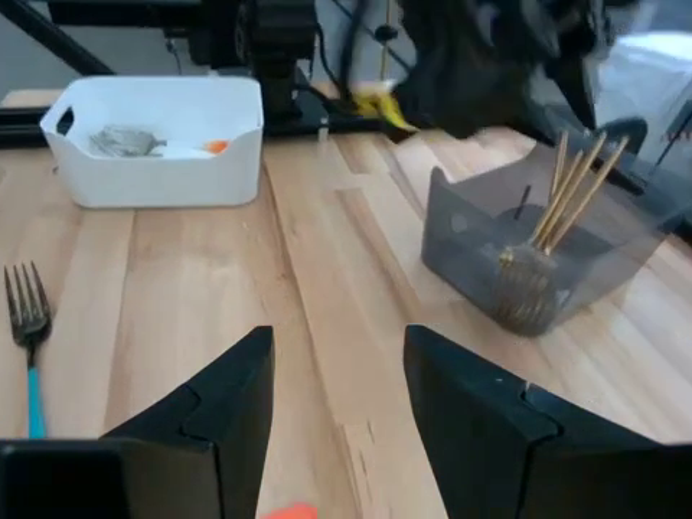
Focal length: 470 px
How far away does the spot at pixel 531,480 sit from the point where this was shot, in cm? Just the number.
6.3
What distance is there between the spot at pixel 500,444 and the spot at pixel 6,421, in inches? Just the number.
11.9
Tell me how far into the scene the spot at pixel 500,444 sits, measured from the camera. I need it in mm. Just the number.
70
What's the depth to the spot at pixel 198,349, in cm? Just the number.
31.6
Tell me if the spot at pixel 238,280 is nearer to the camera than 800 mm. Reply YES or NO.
YES
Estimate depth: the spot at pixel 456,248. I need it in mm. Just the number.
376
